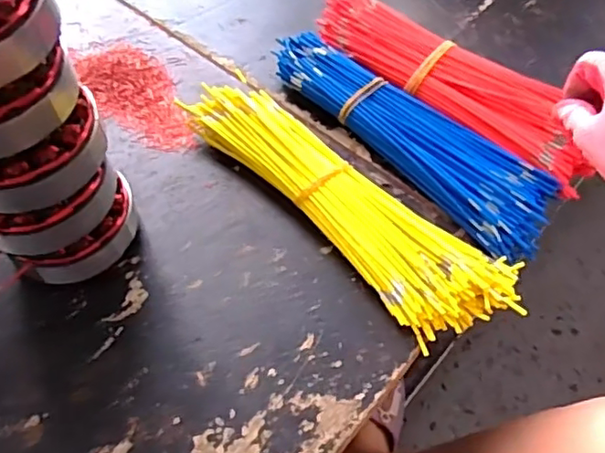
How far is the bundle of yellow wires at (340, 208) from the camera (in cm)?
43.5
